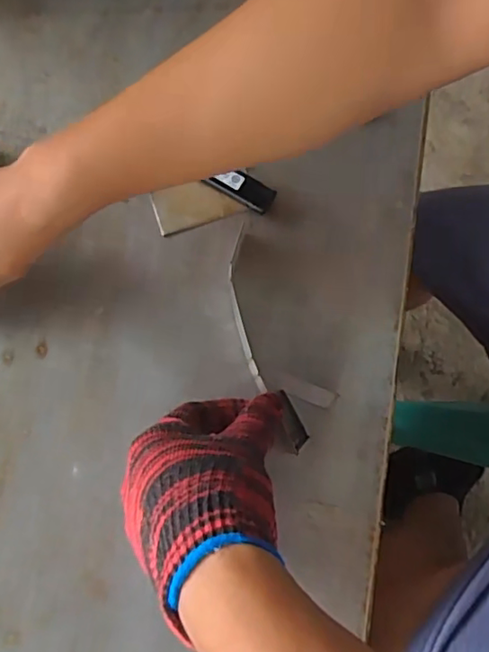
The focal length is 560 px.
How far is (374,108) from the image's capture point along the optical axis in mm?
296

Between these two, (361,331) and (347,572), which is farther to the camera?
(361,331)

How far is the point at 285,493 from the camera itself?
0.399 meters

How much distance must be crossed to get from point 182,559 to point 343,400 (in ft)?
0.624

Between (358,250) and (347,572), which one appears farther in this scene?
(358,250)

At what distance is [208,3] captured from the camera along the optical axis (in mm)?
470

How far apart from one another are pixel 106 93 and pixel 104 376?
0.779 feet

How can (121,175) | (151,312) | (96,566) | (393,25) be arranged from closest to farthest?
1. (393,25)
2. (121,175)
3. (96,566)
4. (151,312)

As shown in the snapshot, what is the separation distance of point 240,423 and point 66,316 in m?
0.156

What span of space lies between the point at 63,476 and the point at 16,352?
0.093 m

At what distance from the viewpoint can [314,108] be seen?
11.23 inches

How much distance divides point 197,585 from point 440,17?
28.3cm

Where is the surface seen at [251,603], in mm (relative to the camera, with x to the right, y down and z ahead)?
(2, 112, 247)

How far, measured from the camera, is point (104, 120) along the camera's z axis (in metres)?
0.287

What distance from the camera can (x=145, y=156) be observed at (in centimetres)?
29.3

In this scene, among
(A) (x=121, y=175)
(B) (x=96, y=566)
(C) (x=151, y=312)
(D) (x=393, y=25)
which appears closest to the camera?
(D) (x=393, y=25)

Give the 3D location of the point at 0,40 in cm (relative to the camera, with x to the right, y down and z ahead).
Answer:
(-21.2, -24.7, 44.1)

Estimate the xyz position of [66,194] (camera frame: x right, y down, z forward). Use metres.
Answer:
(-0.099, -0.073, 0.296)

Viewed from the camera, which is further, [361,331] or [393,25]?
[361,331]

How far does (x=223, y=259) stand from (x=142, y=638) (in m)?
0.255

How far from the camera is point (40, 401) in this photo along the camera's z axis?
0.395 meters

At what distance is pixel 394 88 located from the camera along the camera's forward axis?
28.3 centimetres

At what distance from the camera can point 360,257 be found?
44.3 cm
